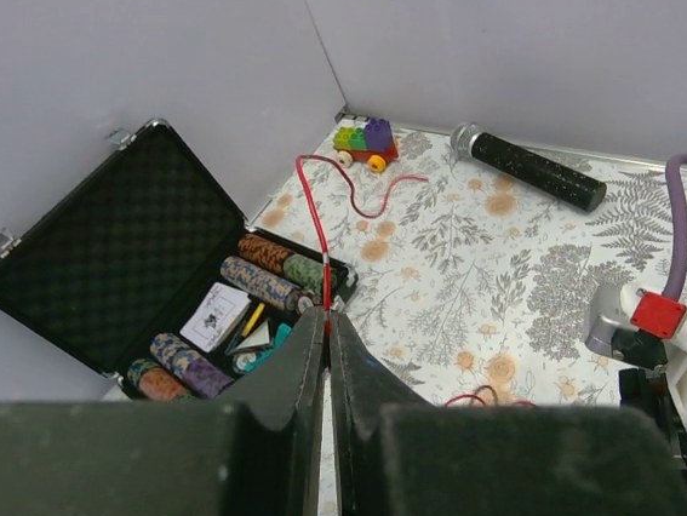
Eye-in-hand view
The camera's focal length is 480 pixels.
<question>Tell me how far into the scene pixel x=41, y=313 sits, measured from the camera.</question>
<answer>The depth is 560 millimetres.</answer>
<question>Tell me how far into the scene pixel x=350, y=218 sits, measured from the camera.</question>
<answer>The depth is 728 millimetres.</answer>
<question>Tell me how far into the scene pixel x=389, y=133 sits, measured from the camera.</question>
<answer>The depth is 745 millimetres.</answer>
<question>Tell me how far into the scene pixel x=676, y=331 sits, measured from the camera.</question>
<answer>The depth is 237 millimetres.</answer>
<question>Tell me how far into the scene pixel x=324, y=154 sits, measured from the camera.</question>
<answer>The depth is 855 millimetres.</answer>
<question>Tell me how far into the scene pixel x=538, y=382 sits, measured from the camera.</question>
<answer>The depth is 492 millimetres.</answer>
